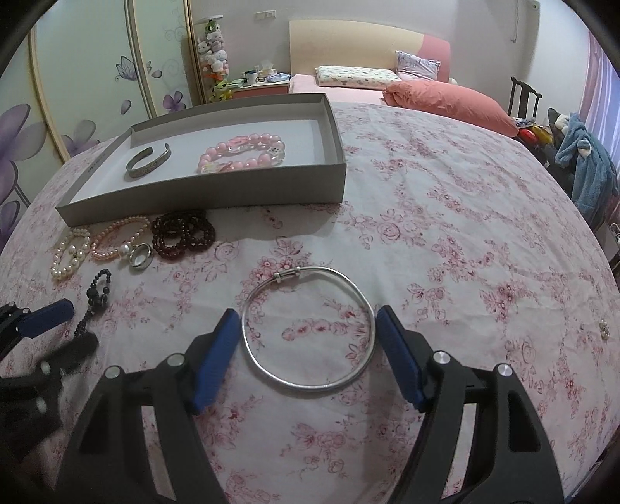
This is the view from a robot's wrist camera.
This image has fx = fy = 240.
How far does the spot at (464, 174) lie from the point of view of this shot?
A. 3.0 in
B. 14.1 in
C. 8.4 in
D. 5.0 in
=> C
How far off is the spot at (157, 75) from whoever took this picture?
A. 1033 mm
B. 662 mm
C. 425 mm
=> A
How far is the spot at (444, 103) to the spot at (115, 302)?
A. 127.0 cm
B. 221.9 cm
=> A
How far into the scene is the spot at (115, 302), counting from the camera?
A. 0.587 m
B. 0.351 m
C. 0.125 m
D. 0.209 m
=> C
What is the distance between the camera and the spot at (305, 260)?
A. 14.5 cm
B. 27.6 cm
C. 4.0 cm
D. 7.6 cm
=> A
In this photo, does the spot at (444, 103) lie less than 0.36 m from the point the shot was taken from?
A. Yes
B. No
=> B
